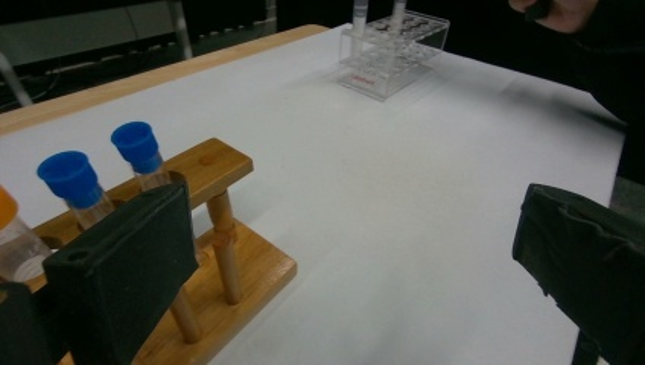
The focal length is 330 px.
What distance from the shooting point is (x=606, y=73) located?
0.366m

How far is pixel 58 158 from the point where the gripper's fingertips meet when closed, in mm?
112

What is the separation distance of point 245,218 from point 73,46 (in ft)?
5.415

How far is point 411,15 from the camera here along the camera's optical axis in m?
0.496

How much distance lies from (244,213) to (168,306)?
0.196 meters

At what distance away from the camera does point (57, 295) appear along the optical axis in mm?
55

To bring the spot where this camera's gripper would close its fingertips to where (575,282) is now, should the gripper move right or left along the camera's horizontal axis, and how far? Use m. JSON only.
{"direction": "right", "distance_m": 0.042}

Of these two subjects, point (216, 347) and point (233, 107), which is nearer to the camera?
point (216, 347)

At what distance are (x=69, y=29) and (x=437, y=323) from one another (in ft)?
5.857

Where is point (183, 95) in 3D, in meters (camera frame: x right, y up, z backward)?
(-0.176, 0.111, -0.419)

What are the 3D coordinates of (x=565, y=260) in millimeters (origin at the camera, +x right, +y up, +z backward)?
(52, -17, -69)

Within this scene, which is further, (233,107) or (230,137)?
(233,107)

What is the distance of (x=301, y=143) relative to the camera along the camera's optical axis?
0.351 meters

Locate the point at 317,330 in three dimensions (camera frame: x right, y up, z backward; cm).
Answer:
(-0.2, -9.1, -20.1)

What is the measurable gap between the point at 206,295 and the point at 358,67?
0.348 metres

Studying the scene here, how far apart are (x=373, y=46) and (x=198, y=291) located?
352mm

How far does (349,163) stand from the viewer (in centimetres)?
32.9

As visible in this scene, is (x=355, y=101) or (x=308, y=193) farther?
(x=355, y=101)

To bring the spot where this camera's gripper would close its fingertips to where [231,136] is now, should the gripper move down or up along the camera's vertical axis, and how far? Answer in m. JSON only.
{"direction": "up", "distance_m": 0.056}

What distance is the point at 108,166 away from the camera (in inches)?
12.06

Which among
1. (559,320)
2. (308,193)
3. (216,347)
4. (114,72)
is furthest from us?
(114,72)

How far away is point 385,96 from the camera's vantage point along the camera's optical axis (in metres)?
0.432

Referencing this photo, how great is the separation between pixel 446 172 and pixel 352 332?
19.2 cm

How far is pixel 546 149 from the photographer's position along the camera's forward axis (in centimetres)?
36.6

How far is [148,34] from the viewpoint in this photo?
160.7cm

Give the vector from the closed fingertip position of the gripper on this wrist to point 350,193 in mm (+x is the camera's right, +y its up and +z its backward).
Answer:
(16, -4, -184)

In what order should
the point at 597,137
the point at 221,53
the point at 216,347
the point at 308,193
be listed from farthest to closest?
the point at 221,53
the point at 597,137
the point at 308,193
the point at 216,347
